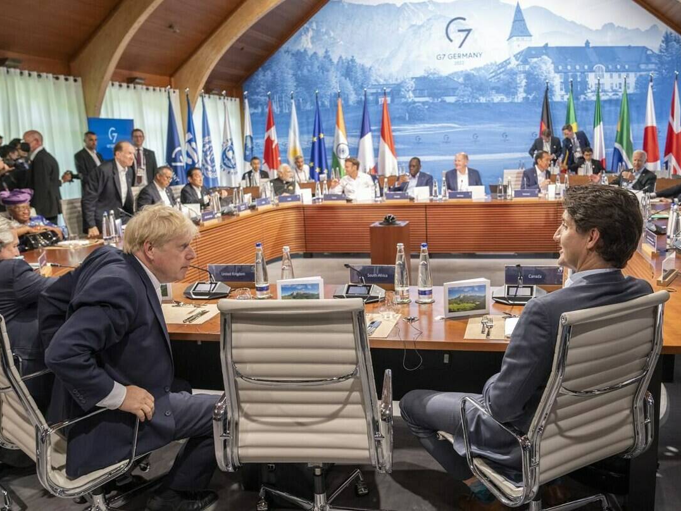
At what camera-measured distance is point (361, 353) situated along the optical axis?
1.76 meters

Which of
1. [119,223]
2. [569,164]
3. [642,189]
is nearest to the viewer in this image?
[119,223]

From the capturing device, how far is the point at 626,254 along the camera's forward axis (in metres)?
1.82

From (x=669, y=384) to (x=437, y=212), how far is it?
150 inches

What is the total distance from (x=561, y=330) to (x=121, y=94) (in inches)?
357

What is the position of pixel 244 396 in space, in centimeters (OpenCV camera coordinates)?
(-28, 41, 187)

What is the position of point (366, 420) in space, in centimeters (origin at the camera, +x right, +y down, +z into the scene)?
(7, 47, 186)

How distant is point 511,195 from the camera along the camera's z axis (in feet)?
23.2

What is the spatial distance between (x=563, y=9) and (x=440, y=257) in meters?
5.87

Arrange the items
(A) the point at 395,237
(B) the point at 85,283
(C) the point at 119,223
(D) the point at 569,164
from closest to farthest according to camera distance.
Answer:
(B) the point at 85,283 → (C) the point at 119,223 → (A) the point at 395,237 → (D) the point at 569,164

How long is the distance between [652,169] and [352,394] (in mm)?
10188

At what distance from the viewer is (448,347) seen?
230 cm

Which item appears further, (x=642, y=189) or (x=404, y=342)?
(x=642, y=189)

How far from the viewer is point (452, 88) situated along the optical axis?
1134 cm

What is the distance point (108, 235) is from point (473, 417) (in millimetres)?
3544

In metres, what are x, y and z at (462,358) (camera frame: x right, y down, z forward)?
(0.54, 0.46, 2.89)

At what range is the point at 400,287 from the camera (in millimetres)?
2871

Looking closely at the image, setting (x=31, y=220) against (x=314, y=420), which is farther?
(x=31, y=220)

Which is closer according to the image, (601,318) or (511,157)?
(601,318)

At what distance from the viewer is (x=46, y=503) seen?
8.18 feet

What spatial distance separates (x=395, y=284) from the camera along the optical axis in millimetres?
2912

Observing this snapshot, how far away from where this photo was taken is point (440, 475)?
2588 millimetres

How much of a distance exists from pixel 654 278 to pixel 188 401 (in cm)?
228
